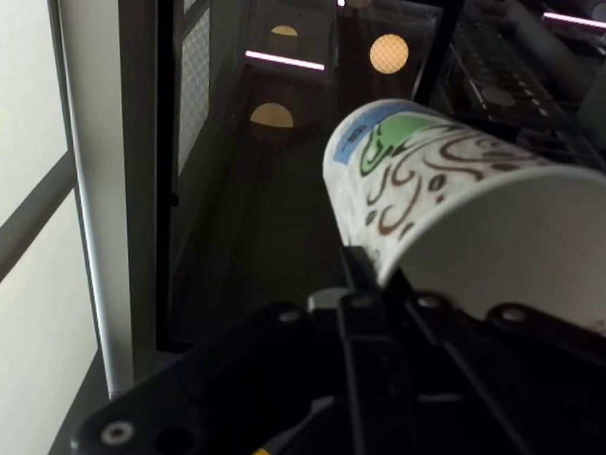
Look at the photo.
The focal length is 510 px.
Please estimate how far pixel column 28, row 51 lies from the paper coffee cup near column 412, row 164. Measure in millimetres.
860 millimeters

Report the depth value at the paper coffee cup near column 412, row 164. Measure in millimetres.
164 millimeters

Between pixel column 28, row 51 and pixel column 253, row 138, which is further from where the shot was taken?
pixel column 253, row 138

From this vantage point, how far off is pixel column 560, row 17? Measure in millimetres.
5264 millimeters

